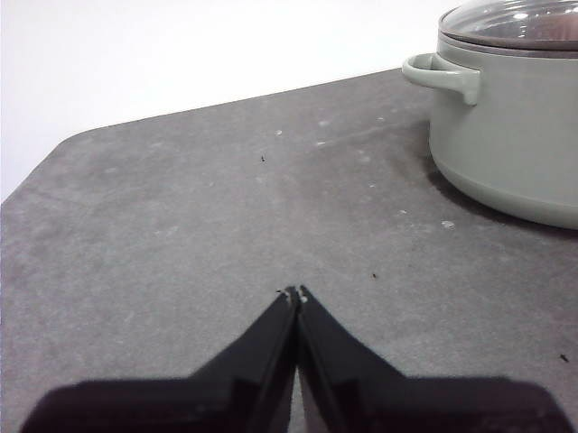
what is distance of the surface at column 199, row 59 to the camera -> About 28.1 inches.
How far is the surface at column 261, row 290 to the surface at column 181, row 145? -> approx 14.1 inches
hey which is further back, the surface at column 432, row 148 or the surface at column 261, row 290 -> That would be the surface at column 432, row 148.
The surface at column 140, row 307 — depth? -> Estimated at 12.7 inches.
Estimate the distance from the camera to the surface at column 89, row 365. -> About 11.1 inches from the camera.
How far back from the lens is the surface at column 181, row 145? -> It's 23.8 inches away.
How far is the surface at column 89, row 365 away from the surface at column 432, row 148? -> Around 13.2 inches, point to point.
